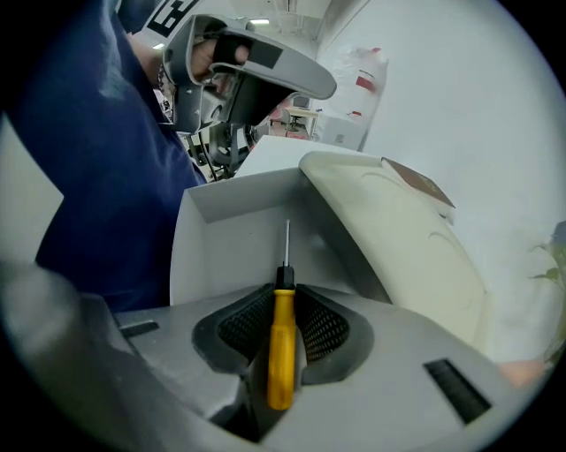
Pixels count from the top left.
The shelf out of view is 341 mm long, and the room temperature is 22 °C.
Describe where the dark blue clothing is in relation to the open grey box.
The dark blue clothing is next to the open grey box, on its left.

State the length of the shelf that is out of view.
The shelf is 341 mm long.

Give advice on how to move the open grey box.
Support it from both sides and keep it level so that nothing inside can fall out.

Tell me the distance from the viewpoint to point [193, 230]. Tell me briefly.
Roughly 4.6 inches from the viewpoint.

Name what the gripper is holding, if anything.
A screwdriver with a yellow handle

